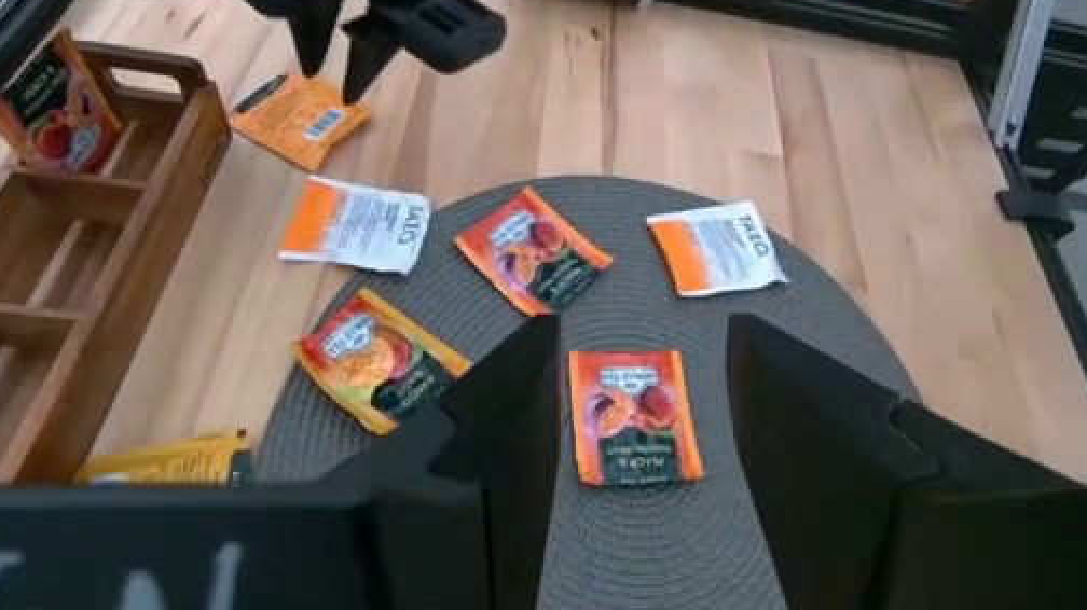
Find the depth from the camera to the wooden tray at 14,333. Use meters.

0.326 meters.

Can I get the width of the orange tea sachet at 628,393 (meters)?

0.064 meters.

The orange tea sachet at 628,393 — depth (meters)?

0.387 meters.

